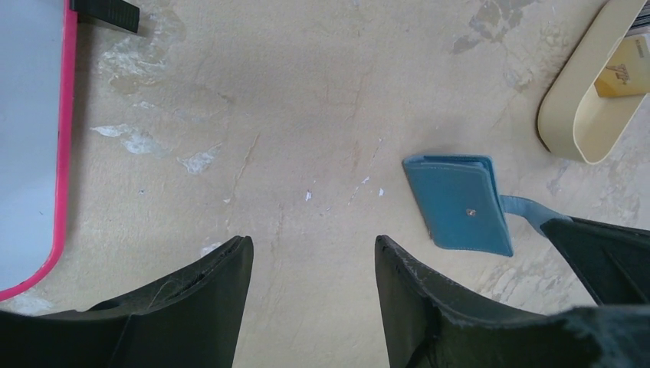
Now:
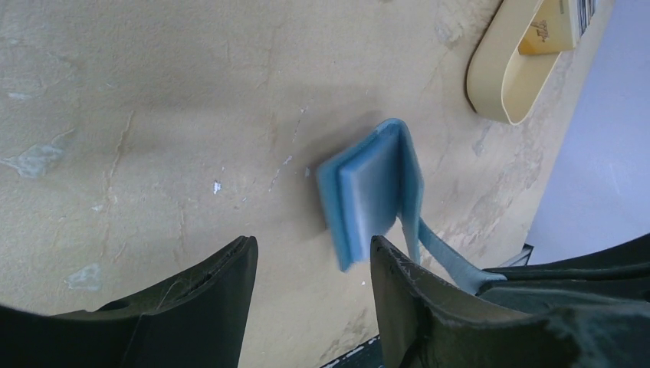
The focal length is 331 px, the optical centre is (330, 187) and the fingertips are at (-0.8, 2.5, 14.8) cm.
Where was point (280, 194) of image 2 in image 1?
[357, 208]
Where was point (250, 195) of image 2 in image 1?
[333, 206]
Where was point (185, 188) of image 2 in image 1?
[285, 194]
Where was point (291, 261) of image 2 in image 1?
[362, 270]
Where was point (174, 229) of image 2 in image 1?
[274, 225]
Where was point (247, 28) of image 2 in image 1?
[343, 76]
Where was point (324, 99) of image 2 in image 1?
[399, 131]
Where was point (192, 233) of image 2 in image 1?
[285, 230]
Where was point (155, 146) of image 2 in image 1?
[269, 159]
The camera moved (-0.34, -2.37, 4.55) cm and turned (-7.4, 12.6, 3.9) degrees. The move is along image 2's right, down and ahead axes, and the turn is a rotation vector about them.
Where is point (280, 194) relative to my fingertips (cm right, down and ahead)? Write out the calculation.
Match in image 1: (357, 208)
Lens distortion: small
Corrected for the turn = (357, 208) rotated by (7.4, -12.6, -3.9) degrees = (284, 166)
Disparity in y = 166 - 194 = -28 px
Pixels from centre = 166 - 187 = -21 px
Depth = (focal length * move down - pixels from centre * move ahead) / disparity = (331 * (-2.37) - (-21) * 4.55) / (-28) = (-784.47 - (-95.55)) / (-28) = -688.92 / (-28) = 24.6 cm
Right of the camera = (x - centre x) * depth / focal length = (280 - 330) * 24.6 / 331 = -3.7 cm
Down from the camera = (y - centre y) * depth / focal length = (194 - 187) * 24.6 / 331 = 0.5 cm
Offset = (right, down, depth) - fingertips = (-3.7, 0.5, 24.6) - (-0.8, 2.5, 14.8) = (-2.9, -2.0, 9.8) cm
Would the fingertips close on that exact spot? no
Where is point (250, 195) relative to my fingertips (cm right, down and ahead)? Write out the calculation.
Match in image 1: (333, 206)
Lens distortion: small
Corrected for the turn = (333, 206) rotated by (7.4, -12.6, -3.9) degrees = (259, 165)
Disparity in y = 165 - 195 = -30 px
Pixels from centre = 165 - 187 = -22 px
Depth = (focal length * move down - pixels from centre * move ahead) / disparity = (331 * (-2.37) - (-22) * 4.55) / (-30) = (-784.47 - (-100.1)) / (-30) = -684.37 / (-30) = 22.8 cm
Right of the camera = (x - centre x) * depth / focal length = (250 - 330) * 22.8 / 331 = -5.5 cm
Down from the camera = (y - centre y) * depth / focal length = (195 - 187) * 22.8 / 331 = 0.6 cm
Offset = (right, down, depth) - fingertips = (-5.5, 0.6, 22.8) - (-0.8, 2.5, 14.8) = (-4.7, -1.9, 8.0) cm
Would the fingertips close on that exact spot? no
